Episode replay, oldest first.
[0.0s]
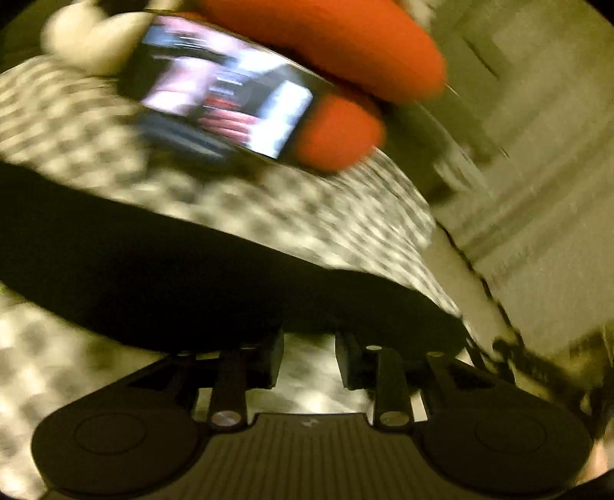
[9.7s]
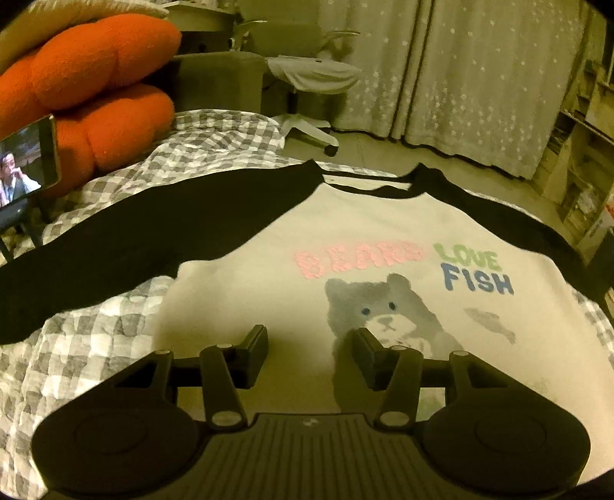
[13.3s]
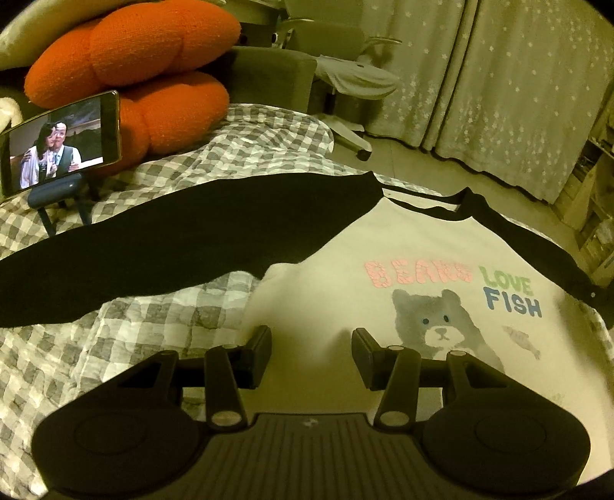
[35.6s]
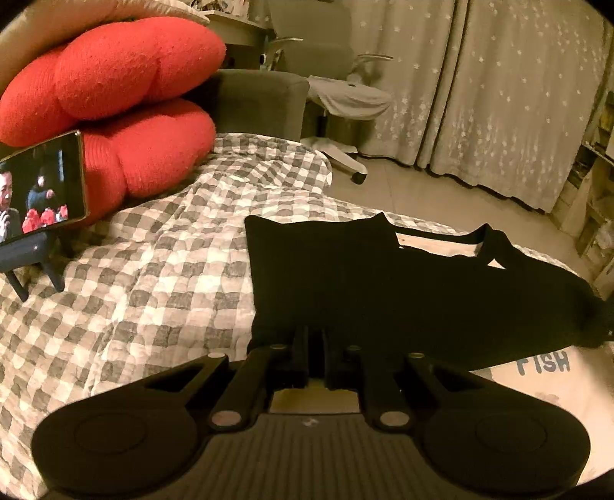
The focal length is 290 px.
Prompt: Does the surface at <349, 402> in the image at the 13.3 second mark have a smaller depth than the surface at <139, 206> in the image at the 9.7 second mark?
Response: Yes

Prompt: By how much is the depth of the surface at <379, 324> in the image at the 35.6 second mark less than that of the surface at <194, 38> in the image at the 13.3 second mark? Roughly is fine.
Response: 8 centimeters

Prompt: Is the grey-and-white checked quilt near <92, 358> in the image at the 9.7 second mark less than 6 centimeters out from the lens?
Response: No

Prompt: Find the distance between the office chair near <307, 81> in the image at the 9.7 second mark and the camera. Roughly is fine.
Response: 104 centimeters

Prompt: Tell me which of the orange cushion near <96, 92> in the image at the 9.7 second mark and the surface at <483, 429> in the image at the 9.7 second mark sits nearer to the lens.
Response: The surface at <483, 429> in the image at the 9.7 second mark

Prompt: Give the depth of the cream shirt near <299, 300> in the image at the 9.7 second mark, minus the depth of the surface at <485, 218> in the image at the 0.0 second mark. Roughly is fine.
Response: -139 centimeters

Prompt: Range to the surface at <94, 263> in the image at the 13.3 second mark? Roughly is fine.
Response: 20 centimeters

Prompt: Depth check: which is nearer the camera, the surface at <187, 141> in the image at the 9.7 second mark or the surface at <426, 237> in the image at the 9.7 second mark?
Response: The surface at <426, 237> in the image at the 9.7 second mark

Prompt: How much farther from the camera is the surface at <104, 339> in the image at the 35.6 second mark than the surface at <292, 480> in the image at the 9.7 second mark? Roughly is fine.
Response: 12 centimeters

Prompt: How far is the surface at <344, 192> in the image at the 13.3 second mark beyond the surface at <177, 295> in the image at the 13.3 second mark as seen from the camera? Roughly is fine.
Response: 12 centimeters

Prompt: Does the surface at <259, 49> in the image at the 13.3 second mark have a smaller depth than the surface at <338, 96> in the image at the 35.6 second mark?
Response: Yes

